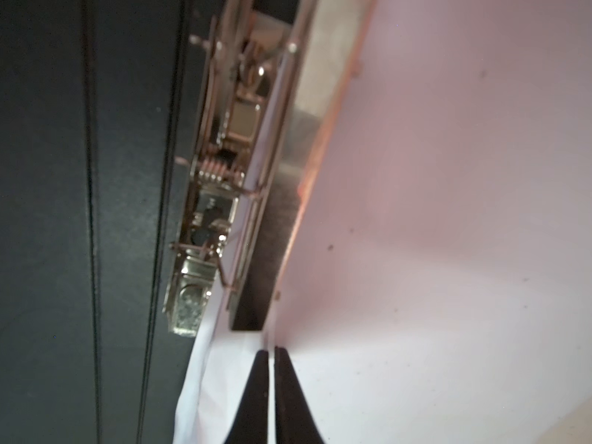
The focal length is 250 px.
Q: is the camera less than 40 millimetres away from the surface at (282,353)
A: No
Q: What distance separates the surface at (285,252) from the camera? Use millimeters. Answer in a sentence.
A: The depth of the surface at (285,252) is 78 millimetres.
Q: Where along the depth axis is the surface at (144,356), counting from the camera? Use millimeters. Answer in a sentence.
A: The estimated depth of the surface at (144,356) from the camera is 97 millimetres.
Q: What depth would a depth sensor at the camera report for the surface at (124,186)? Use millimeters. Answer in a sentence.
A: The surface at (124,186) has a depth from the camera of 65 millimetres.
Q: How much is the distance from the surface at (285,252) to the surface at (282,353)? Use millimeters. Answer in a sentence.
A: The real-world distance between the surface at (285,252) and the surface at (282,353) is approximately 36 millimetres.
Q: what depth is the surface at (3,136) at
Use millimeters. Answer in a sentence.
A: The surface at (3,136) sits 55 millimetres from the camera.
